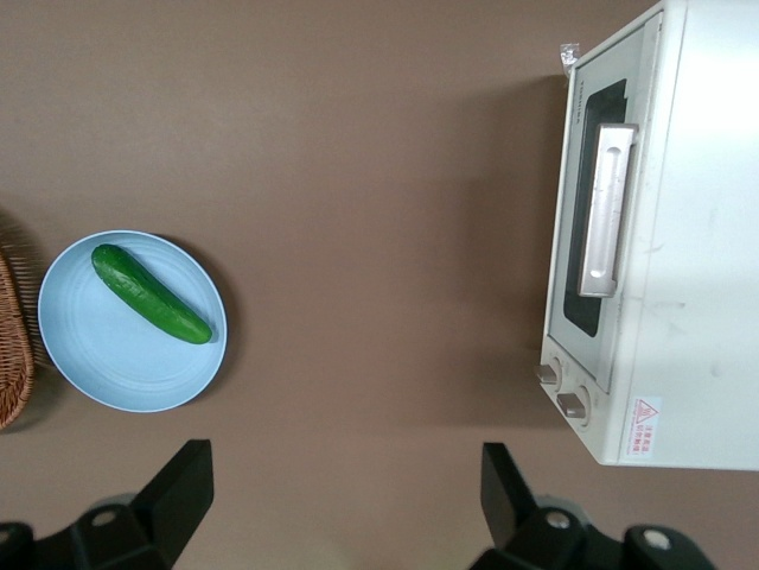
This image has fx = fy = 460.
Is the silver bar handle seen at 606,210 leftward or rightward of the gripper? Right.
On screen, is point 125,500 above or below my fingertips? Below.
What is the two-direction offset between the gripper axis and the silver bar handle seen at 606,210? Right: 181 mm and up: 85 mm.
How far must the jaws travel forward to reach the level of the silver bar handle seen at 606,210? Approximately 213 mm.
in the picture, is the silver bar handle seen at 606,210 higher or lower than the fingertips Higher.
